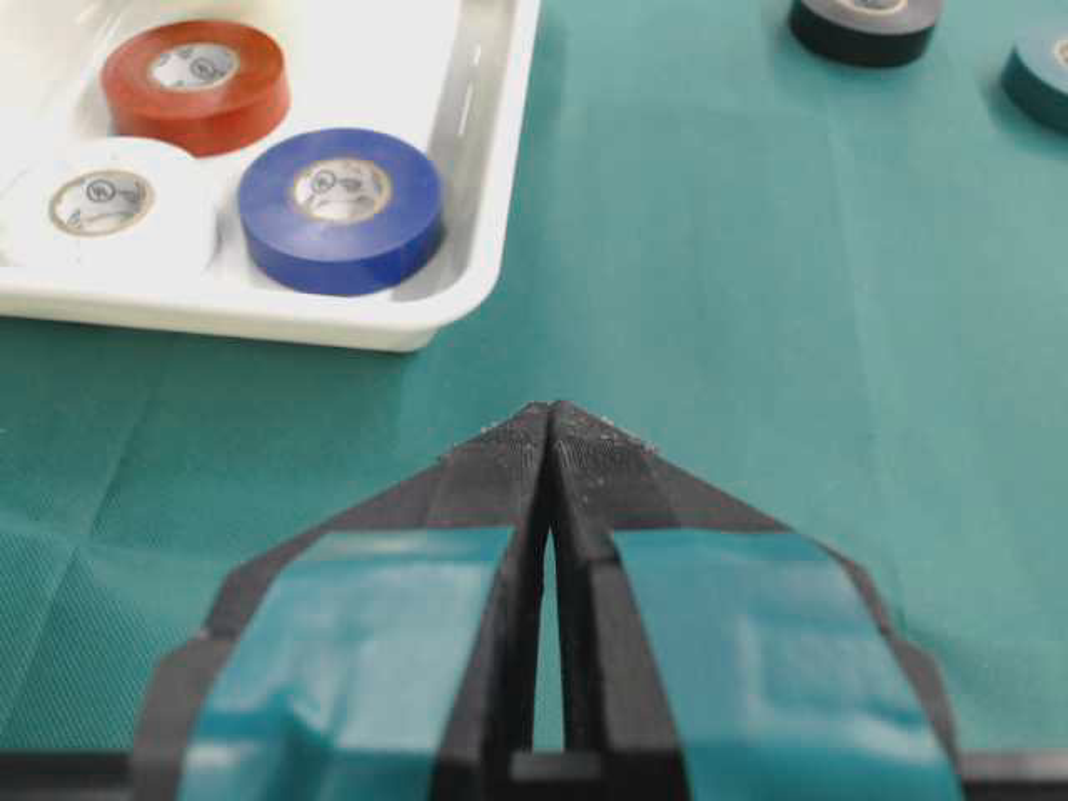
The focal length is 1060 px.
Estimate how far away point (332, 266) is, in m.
0.285
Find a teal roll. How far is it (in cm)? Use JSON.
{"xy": [1037, 70], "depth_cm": 37.6}
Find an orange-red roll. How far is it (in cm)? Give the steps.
Position in the image: (202, 87)
Edges: (109, 102), (283, 74)
Span in the image = sqrt((283 - 109)^2 + (102 - 74)^2) = 176 px
True span: about 5.4 cm
Depth = focal length * true span / span in the image = 1060 * 5.4 / 176 = 32.5 cm
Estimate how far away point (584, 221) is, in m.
0.329
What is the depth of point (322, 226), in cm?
29.3
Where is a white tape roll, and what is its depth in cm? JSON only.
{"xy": [124, 204], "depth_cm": 28.9}
